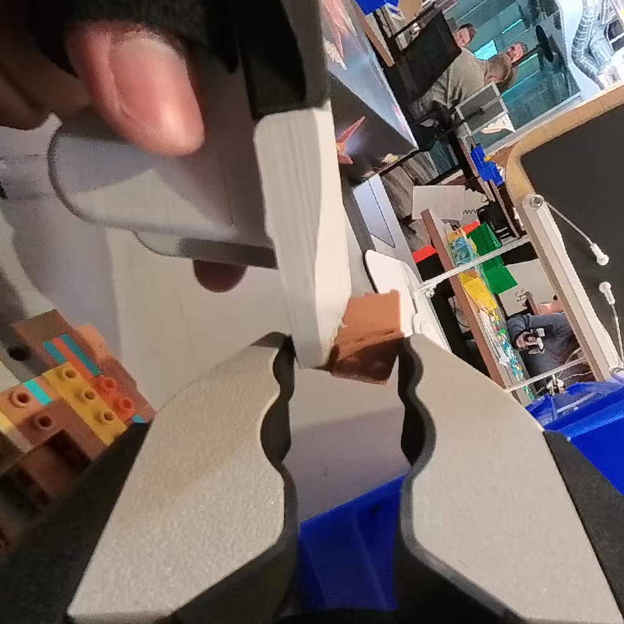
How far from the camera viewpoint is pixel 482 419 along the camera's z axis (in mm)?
93

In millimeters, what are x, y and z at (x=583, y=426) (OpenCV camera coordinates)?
(83, 36, 143)

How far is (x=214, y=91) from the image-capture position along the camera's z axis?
0.364 feet

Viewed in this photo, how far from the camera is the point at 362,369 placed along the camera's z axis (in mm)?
128

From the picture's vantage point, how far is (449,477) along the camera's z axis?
79 millimetres

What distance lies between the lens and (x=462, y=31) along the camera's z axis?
13.391ft

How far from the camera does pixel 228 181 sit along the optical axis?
0.11 meters

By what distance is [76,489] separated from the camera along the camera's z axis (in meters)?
0.08

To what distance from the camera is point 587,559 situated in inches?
2.52

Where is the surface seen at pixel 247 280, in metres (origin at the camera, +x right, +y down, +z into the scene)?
(-0.036, -0.015, 0.297)

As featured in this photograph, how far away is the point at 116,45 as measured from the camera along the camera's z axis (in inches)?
3.85
